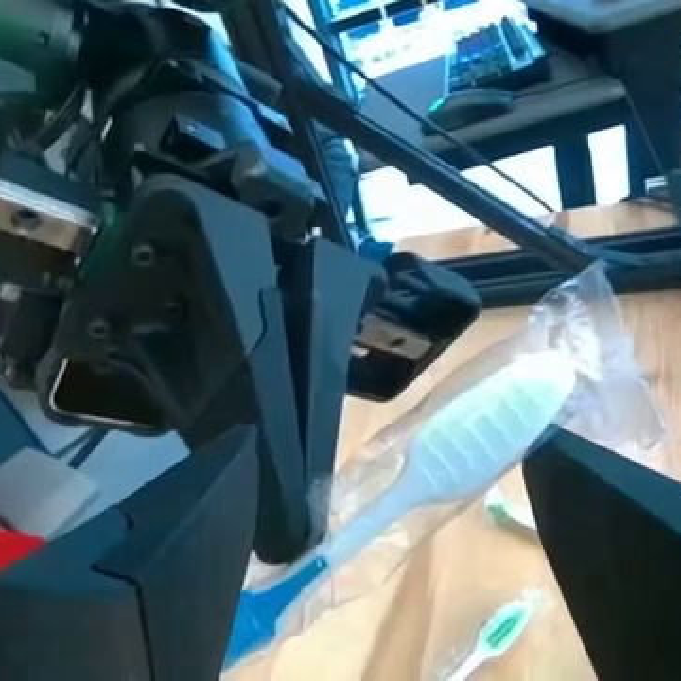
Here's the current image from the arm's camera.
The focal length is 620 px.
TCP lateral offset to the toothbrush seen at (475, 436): Right 0.5 inches.
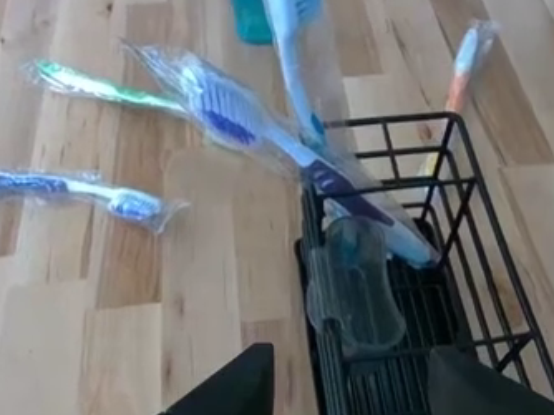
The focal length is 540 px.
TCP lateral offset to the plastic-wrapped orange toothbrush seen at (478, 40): Right 4.6 inches.
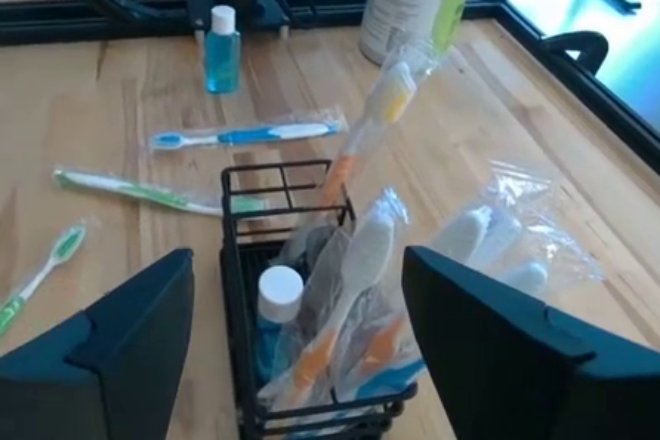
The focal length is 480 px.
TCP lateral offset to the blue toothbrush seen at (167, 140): Left 3.9 inches.
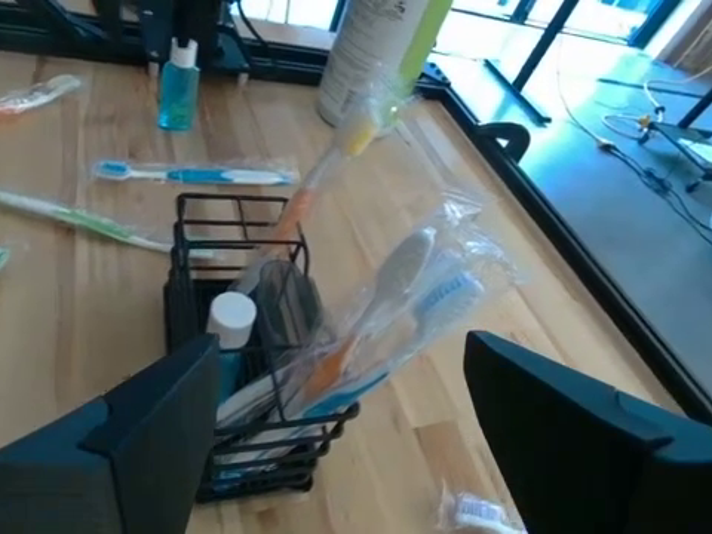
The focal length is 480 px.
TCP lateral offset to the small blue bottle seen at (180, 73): Left 5.1 inches.
